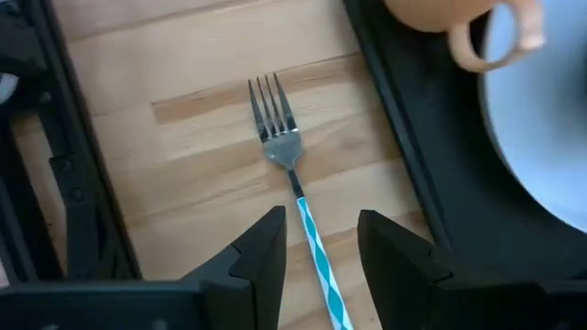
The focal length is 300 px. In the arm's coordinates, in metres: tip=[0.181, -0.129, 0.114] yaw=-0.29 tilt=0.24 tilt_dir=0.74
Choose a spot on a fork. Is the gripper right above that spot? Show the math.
Fork: at (280, 146)
Spot straight below the gripper: (290, 171)
Offset right in the picture ~ -0.008 m
Offset up in the picture ~ 0.020 m
Picture right, in the arm's axes = (cos(yaw), sin(yaw)) = (cos(-0.29), sin(-0.29)) = (0.958, -0.286)
Picture up, in the arm's axes = (-sin(yaw), cos(yaw)) = (0.286, 0.958)
Move = offset right * picture right + offset up * picture up = -0.008 * (0.958, -0.286) + 0.020 * (0.286, 0.958) = (-0.002, 0.021) m
New position = tip + move = (0.181, -0.129) + (-0.002, 0.021) = (0.179, -0.108) m
Length of the move = sqrt((-0.002)**2 + 0.021**2) = 0.021 m
Lined up (within 0.02 m)? 0.021 >= 0.02, so no
